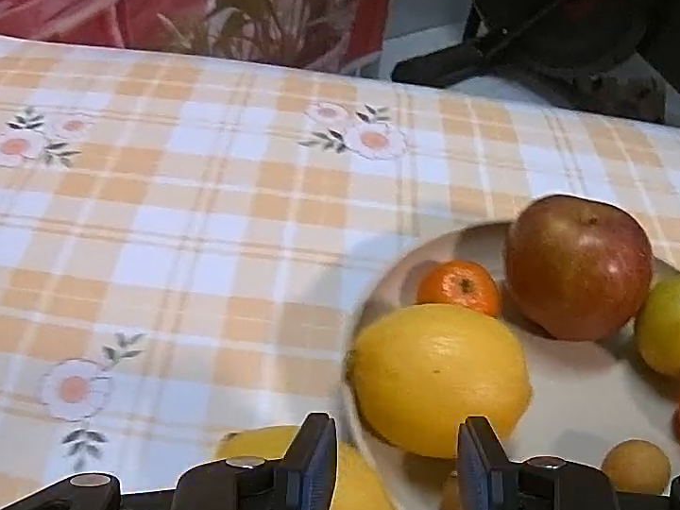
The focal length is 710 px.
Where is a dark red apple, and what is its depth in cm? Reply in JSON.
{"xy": [577, 258], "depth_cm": 28.1}
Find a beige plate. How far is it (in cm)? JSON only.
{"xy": [598, 399], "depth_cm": 29.4}
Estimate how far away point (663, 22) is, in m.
1.217
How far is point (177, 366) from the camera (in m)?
0.277
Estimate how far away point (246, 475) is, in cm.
10.4
